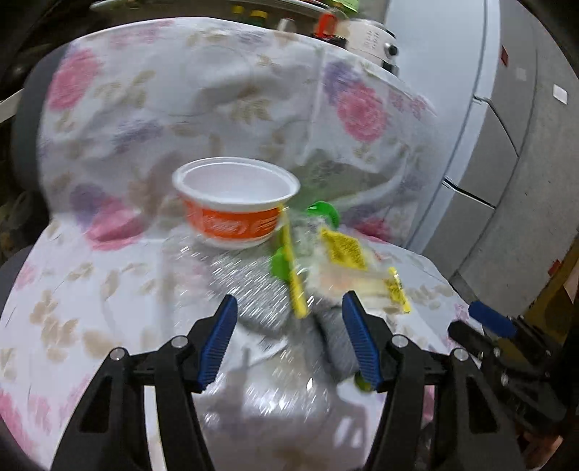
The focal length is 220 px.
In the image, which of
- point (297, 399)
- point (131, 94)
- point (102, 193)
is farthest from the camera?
point (102, 193)

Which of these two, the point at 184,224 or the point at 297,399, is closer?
the point at 297,399

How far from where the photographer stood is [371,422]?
14.6 centimetres

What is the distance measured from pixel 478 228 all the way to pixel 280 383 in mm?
960

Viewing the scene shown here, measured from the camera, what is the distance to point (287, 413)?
14.4 cm

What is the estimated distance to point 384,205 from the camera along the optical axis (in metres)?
0.428

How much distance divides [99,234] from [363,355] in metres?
0.378

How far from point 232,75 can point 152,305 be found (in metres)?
0.297

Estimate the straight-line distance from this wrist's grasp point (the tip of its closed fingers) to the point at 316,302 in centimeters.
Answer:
6.0

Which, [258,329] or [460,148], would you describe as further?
[460,148]

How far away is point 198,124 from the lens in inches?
9.62

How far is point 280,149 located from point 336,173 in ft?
0.358

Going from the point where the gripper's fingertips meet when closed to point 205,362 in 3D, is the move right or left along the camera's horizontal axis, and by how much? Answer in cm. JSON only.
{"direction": "left", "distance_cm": 2.9}

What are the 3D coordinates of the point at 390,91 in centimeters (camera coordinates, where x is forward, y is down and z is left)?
(32.4, -29.7, -19.7)

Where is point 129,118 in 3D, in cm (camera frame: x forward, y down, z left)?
(20.1, -16.5, 20.9)

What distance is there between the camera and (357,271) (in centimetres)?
24.0

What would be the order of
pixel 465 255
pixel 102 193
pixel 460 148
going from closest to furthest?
pixel 102 193 < pixel 460 148 < pixel 465 255

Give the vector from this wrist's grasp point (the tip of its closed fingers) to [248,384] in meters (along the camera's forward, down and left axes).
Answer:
(0.026, 0.081, 0.033)

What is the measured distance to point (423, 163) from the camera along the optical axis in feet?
1.290

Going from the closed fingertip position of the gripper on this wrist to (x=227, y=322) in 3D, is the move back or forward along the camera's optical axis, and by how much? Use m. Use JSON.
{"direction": "back", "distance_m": 0.033}

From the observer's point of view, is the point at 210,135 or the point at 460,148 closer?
the point at 210,135

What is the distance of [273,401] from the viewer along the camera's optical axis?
0.150 m

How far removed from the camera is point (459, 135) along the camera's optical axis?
1.336ft

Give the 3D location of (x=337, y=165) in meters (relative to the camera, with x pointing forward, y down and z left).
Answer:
(0.355, -0.133, -0.082)

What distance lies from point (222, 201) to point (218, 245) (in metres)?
0.061

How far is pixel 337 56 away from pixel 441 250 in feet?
2.130

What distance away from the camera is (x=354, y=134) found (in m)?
0.338
